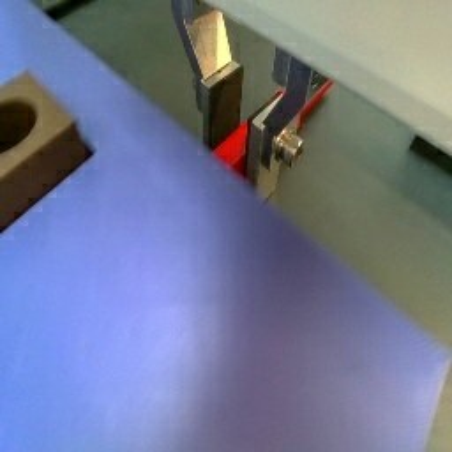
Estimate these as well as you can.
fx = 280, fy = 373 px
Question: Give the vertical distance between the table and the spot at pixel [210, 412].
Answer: Approximately 5.3 centimetres.

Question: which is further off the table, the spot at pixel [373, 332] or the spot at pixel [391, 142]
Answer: The spot at pixel [373, 332].

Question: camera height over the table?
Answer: Approximately 11.3 centimetres.

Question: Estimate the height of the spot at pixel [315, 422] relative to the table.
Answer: Approximately 5.3 centimetres.

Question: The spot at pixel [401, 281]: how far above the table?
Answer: Approximately 0.0 centimetres.

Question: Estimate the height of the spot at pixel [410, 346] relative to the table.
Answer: Approximately 5.4 centimetres.

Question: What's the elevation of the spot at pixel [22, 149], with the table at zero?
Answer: Approximately 6.3 centimetres.

